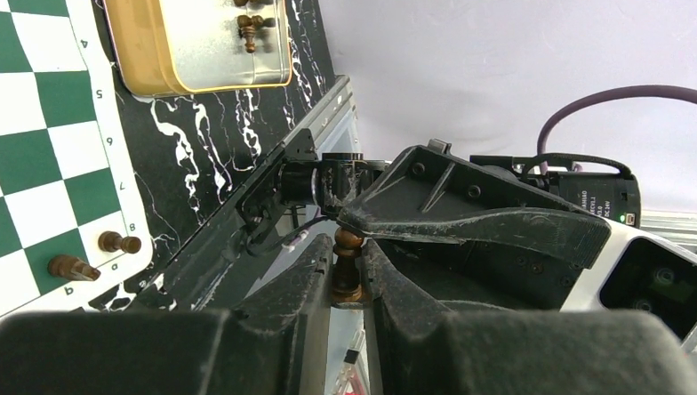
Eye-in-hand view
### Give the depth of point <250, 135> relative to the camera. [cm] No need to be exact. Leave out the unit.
48

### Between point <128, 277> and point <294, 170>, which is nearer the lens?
point <128, 277>

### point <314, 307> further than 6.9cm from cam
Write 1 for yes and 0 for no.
1

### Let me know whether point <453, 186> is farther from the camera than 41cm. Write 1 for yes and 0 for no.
0

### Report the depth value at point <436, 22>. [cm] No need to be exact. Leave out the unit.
61

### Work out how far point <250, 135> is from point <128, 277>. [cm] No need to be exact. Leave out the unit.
22

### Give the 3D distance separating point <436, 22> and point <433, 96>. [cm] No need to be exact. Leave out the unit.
13

